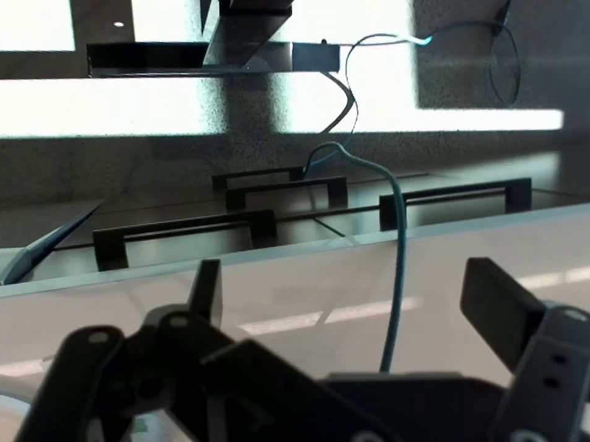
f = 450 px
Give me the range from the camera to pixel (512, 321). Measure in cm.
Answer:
Close to 13.5 centimeters.
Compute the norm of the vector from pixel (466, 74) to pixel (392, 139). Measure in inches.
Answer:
Best guess: 11.6 inches.
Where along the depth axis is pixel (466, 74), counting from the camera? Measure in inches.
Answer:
The camera is 54.7 inches from pixel (466, 74).
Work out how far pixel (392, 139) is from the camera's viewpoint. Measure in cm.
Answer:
The depth is 137.1 centimeters.
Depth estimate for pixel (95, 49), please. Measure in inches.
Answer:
The depth is 42.2 inches.
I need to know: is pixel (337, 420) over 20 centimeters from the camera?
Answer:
no
